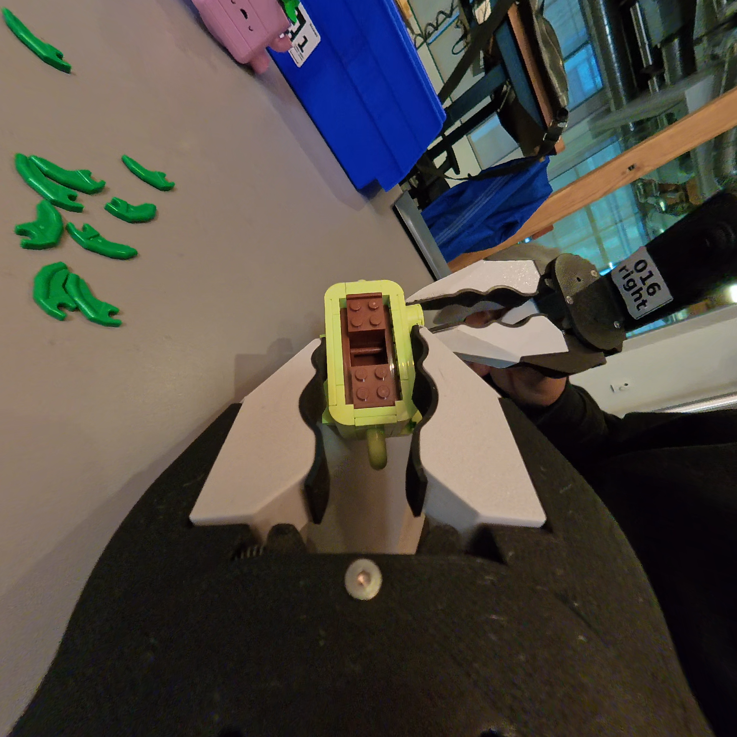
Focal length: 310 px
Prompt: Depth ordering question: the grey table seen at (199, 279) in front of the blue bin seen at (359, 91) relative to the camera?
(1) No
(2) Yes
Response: 2

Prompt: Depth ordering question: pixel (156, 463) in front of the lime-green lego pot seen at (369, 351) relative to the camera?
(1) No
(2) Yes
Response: 2

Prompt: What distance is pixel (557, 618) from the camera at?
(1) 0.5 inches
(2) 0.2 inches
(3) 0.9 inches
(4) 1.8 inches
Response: 4

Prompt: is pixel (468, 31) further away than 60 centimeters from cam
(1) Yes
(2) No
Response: 1

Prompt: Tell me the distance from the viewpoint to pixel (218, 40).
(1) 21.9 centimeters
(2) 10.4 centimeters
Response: 1

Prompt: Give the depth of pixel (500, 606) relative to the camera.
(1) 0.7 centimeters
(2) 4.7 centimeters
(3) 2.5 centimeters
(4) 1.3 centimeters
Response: 2

